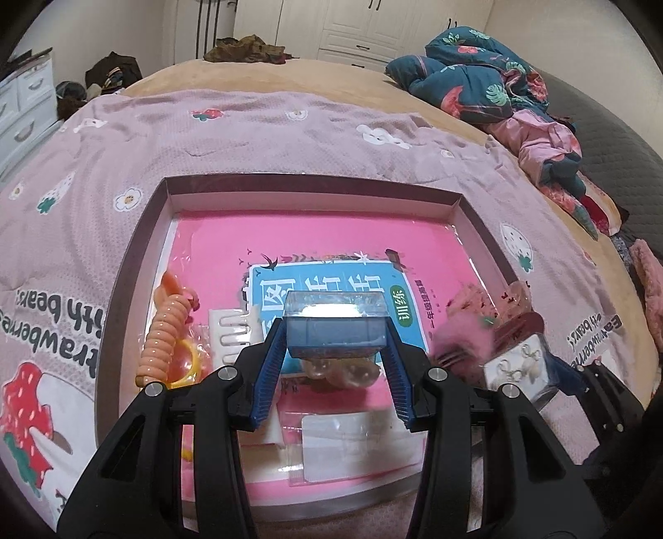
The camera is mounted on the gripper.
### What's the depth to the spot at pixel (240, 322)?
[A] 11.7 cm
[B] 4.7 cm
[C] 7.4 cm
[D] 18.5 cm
A

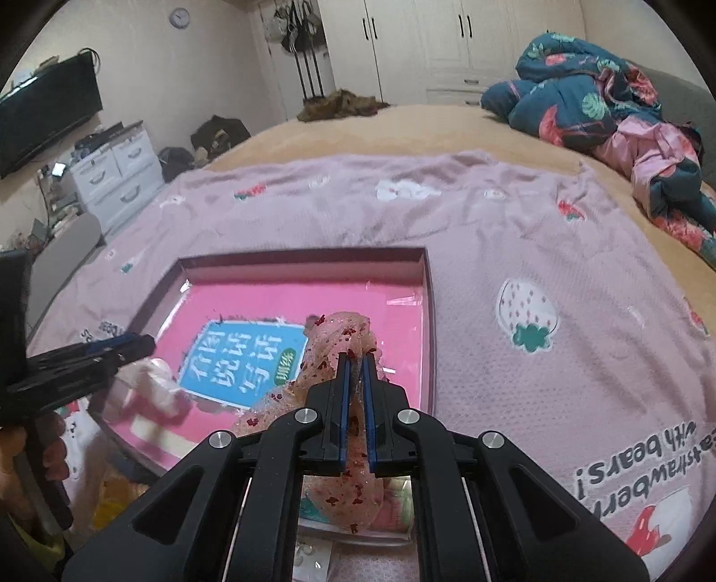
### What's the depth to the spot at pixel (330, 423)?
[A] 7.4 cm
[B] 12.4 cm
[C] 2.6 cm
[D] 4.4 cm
A

